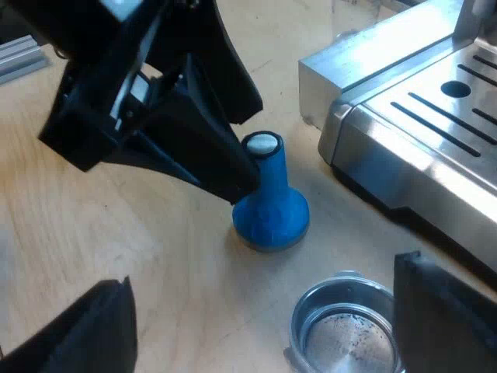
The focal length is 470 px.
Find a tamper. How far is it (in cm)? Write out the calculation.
Pixel: (270, 202)
Edges: (271, 131), (271, 251)
Span in pixels = 251 - 131 = 120 px
Physical span ≈ 7.6 cm
Distance = focal length × physical span / span in pixels = 470 × 7.6 / 120 = 29.8 cm
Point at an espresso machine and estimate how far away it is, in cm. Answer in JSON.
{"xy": [419, 133], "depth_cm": 28.2}
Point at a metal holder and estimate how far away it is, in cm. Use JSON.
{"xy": [345, 326], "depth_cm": 24.4}
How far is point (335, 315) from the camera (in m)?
0.25
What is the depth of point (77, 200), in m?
0.35
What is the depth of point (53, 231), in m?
0.33
